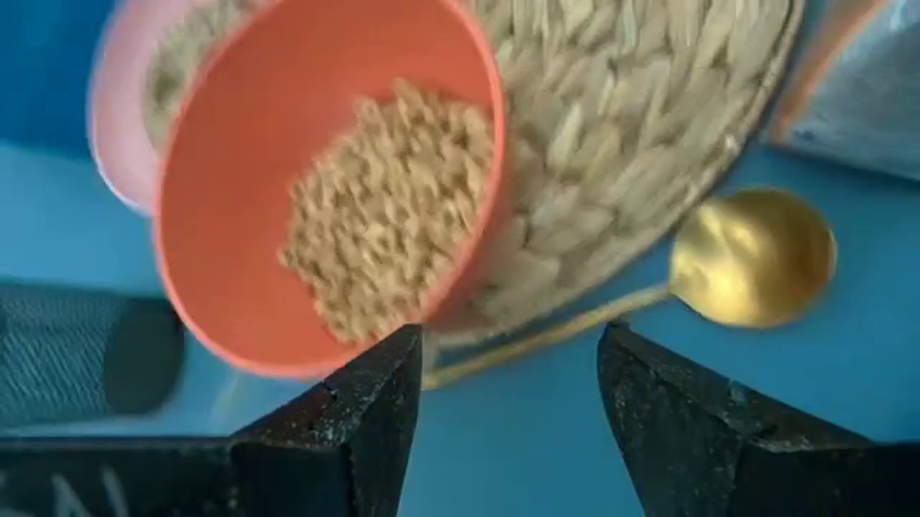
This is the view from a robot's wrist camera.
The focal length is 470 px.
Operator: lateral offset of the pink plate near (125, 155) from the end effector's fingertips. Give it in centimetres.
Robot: 22.7 centimetres left
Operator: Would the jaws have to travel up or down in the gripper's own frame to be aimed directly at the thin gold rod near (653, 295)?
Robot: Down
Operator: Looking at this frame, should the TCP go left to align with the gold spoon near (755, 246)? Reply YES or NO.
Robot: NO
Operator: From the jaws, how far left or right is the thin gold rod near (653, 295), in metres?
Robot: 0.065 metres right
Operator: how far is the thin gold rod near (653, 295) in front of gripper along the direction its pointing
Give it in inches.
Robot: Roughly 2.8 inches
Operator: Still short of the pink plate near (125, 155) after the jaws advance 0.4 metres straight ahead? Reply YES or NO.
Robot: NO
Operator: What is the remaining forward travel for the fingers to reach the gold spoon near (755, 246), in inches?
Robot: Roughly 2.2 inches
